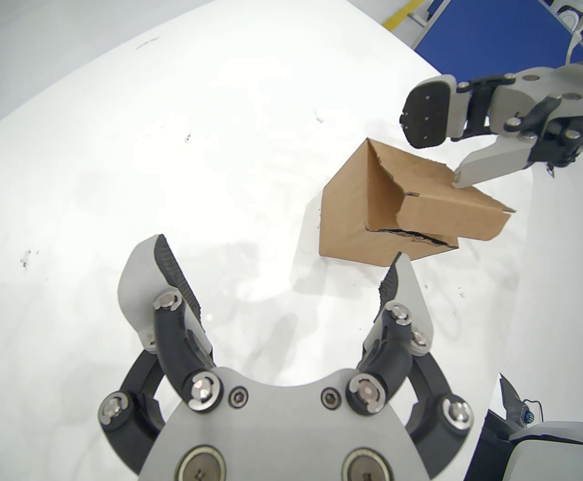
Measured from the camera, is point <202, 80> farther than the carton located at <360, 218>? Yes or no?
Yes.
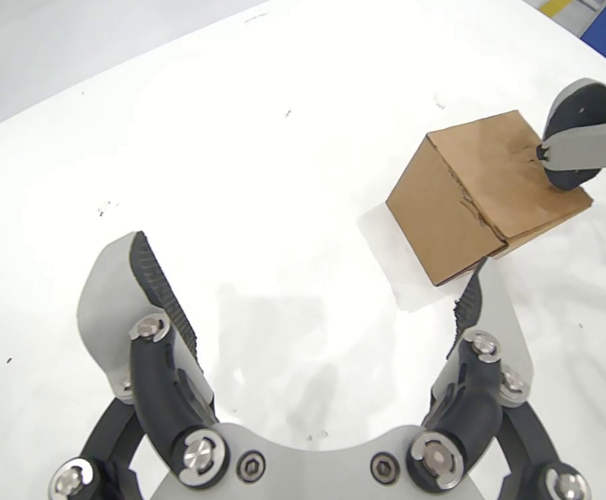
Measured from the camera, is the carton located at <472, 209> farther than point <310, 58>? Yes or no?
No.
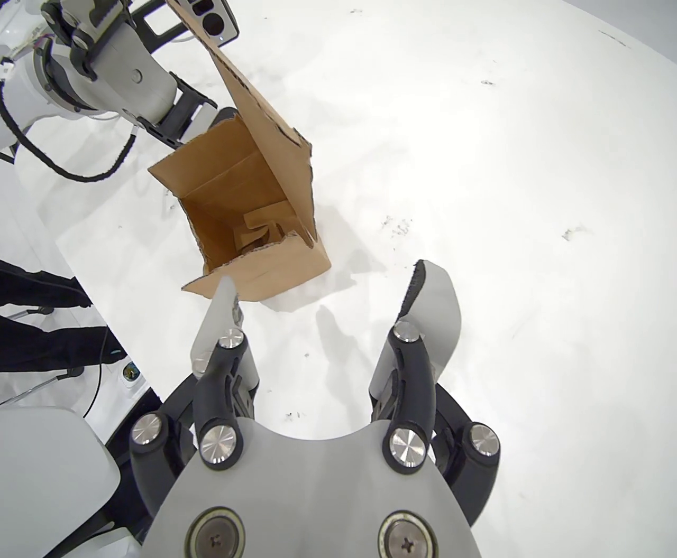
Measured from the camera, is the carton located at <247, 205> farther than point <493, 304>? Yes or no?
Yes.
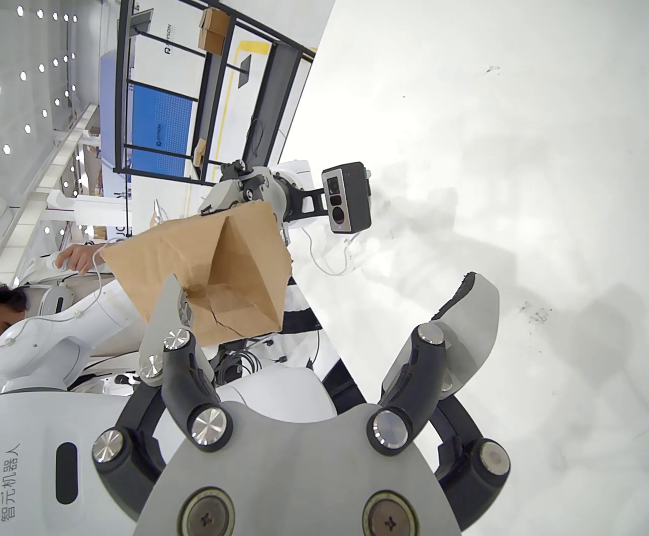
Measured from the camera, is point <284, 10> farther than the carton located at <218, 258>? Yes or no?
Yes.
